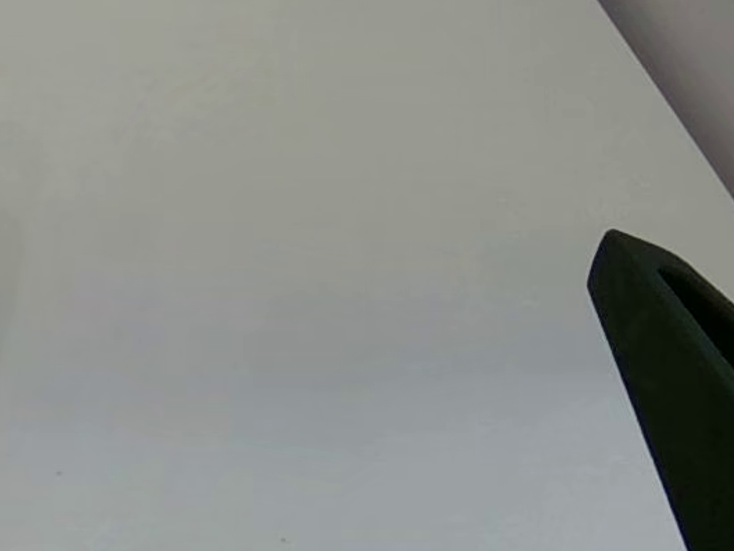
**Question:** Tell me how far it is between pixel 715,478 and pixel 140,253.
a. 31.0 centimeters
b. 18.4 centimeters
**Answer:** a.

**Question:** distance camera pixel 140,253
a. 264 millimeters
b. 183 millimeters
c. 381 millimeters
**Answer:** c.

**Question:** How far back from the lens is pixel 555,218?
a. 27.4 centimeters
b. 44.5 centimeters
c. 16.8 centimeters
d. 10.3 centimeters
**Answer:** b.

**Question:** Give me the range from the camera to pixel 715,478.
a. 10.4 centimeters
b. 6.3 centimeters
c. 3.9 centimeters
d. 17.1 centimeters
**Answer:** a.

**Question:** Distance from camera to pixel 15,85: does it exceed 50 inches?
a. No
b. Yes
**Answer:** a.

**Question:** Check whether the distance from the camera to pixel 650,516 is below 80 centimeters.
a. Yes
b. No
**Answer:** a.

